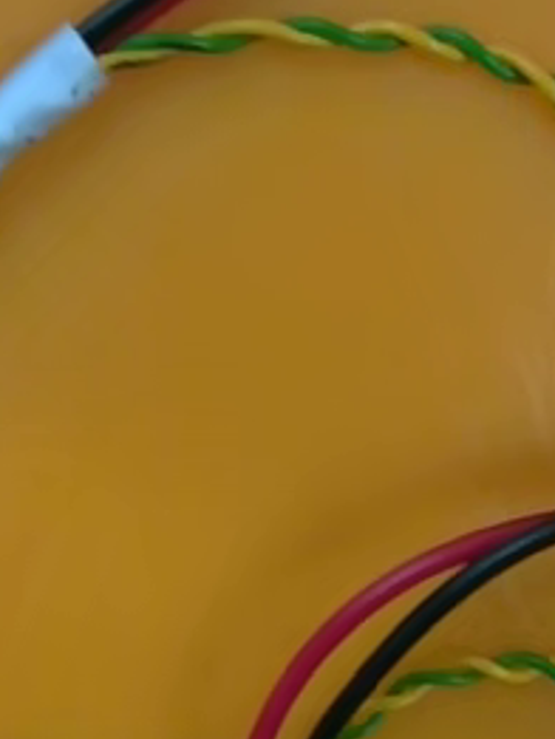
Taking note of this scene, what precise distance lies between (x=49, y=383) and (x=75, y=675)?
2.4cm

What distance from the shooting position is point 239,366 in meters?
0.088

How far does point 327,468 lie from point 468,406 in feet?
0.040

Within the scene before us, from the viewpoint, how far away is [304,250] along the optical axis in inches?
3.44

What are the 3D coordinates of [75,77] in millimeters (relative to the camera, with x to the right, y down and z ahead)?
(-14, -20, 81)

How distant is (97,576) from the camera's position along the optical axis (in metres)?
0.090

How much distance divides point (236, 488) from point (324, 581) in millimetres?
10

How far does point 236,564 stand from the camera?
9.0cm

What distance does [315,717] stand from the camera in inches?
3.51

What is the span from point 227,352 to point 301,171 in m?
0.015

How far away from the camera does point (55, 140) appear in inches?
3.40

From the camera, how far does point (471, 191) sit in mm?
87

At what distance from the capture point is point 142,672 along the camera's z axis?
0.298 feet

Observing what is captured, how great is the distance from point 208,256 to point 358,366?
0.014 meters

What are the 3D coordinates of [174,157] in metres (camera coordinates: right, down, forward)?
(-0.008, -0.016, 0.087)

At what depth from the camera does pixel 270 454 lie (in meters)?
0.089

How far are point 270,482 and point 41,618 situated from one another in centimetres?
2.2

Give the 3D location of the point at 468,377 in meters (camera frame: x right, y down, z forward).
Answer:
(0.015, 0.001, 0.088)
